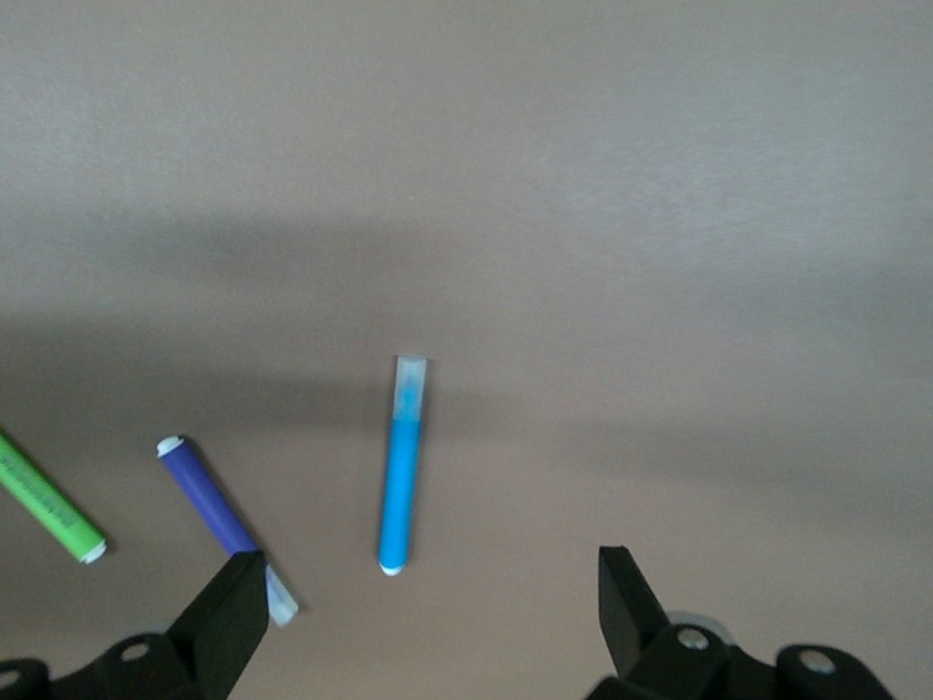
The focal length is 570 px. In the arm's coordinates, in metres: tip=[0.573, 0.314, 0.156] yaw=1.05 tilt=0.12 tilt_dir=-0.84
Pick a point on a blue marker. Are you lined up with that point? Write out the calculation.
Blue marker: pixel (404, 467)
Where the gripper would land: (457, 394)
Offset right in the image ~ -0.030 m
Offset up in the image ~ -0.040 m
Image right, in the arm's axes = (cos(yaw), sin(yaw)) = (cos(1.05), sin(1.05)) = (0.498, 0.867)
Image up, in the arm's axes = (-sin(yaw), cos(yaw)) = (-0.867, 0.498)
Move = offset right * image right + offset up * image up = -0.030 * (0.498, 0.867) + (-0.040) * (-0.867, 0.498) = (0.020, -0.046) m
New position = tip + move = (0.573, 0.314) + (0.020, -0.046) = (0.593, 0.268) m
Distance to move = sqrt(0.020**2 + (-0.046)**2) = 0.050 m
Lined up (within 0.02 m)? 0.050 >= 0.02, so no
